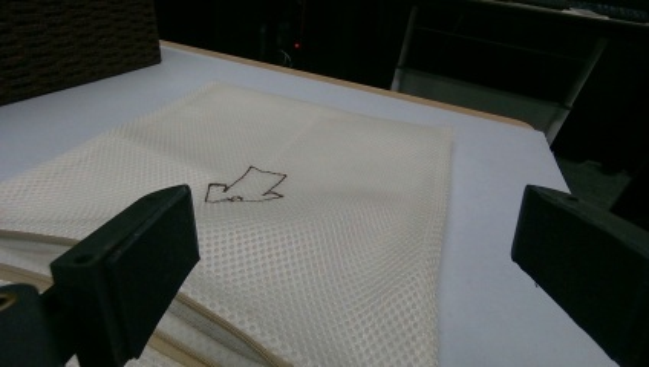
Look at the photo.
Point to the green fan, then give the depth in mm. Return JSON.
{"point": null, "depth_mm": null}
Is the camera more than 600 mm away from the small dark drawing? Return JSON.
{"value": false}
